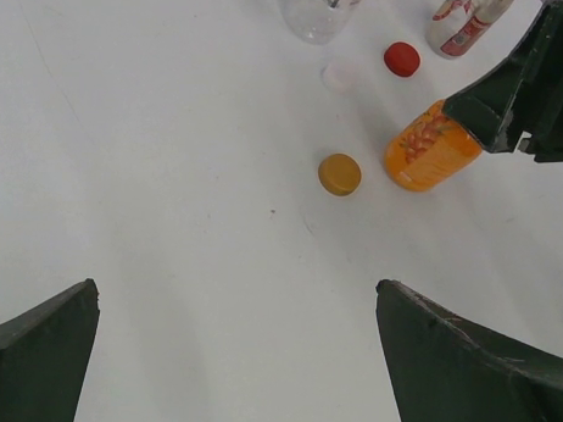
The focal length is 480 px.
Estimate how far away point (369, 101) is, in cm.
50.4
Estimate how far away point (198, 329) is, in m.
0.371
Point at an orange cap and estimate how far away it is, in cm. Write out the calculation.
Pixel: (339, 172)
Endpoints: (325, 160), (355, 190)
Size in the image = sqrt((355 - 325)**2 + (190 - 160)**2) = 42 px
Physical size ~ 4.0 cm
Depth = focal length * physical size / size in the image = 480 * 4.0 / 42 = 45.7 cm
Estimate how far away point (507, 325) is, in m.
0.457
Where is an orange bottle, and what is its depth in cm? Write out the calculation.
Pixel: (434, 148)
Endpoints: (407, 127), (448, 177)
Size in the image = sqrt((448 - 407)**2 + (177 - 127)**2) = 65 px
Physical size ~ 6.0 cm
Depth = focal length * physical size / size in the image = 480 * 6.0 / 65 = 44.3 cm
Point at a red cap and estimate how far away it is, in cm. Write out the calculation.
Pixel: (401, 56)
Endpoints: (389, 46), (415, 72)
Size in the image = sqrt((415 - 389)**2 + (72 - 46)**2) = 37 px
Physical size ~ 4.1 cm
Depth = focal length * physical size / size in the image = 480 * 4.1 / 37 = 53.2 cm
